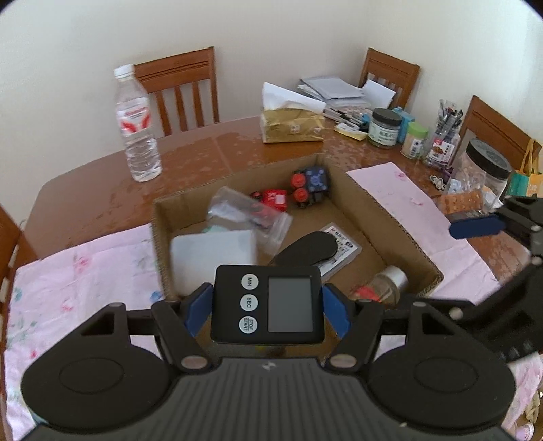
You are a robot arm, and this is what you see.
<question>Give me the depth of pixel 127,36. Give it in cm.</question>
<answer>Estimated at 72.5 cm.</answer>
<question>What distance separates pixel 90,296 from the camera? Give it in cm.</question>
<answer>It's 26.8 cm away.</answer>
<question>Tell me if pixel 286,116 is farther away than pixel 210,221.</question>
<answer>yes</answer>
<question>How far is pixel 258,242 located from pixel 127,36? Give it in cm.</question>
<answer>My estimate is 112.8 cm.</answer>
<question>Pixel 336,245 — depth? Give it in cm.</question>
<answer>Roughly 28.0 cm from the viewpoint.</answer>
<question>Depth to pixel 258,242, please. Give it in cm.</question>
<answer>About 28.2 cm from the camera.</answer>
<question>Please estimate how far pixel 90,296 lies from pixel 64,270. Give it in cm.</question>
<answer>Looks like 8.3 cm.</answer>
